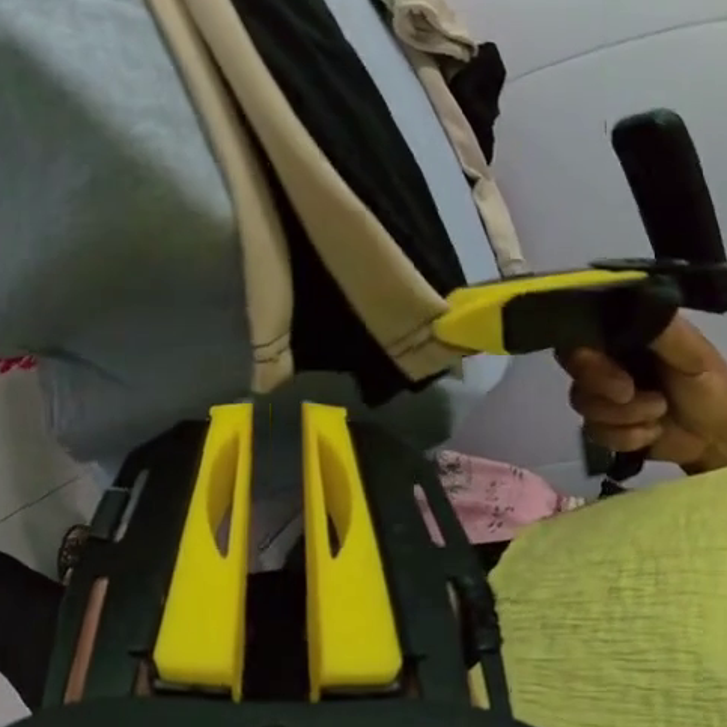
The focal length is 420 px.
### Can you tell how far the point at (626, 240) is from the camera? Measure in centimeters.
109.5 centimeters

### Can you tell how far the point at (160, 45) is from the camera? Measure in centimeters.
15.5 centimeters

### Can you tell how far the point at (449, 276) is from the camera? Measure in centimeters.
34.1 centimeters

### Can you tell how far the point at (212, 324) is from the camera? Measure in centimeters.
23.8 centimeters

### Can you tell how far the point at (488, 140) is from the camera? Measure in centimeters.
87.8 centimeters

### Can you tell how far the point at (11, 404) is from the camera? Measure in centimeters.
67.2 centimeters

